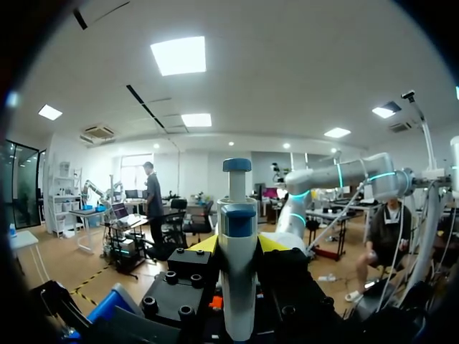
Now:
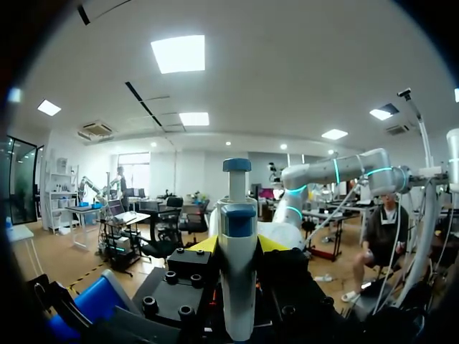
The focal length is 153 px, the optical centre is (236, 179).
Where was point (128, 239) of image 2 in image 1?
[132, 242]
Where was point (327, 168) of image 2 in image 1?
[330, 173]
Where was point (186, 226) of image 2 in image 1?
[191, 227]
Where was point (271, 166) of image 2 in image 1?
[274, 167]
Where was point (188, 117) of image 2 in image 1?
[191, 118]
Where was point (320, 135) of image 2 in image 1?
[322, 134]
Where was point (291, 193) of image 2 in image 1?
[295, 198]
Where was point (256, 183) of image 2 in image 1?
[259, 182]
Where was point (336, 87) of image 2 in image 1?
[338, 85]
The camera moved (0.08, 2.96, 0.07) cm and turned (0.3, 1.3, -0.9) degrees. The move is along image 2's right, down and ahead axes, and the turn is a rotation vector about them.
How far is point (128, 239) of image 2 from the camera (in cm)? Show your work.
Same point in image 1: (132, 242)
Lens distortion: too large to triangulate
Depth: about 191.3 cm
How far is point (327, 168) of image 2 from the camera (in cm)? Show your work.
Same point in image 1: (330, 173)
Lens distortion: too large to triangulate
Depth: about 53.2 cm
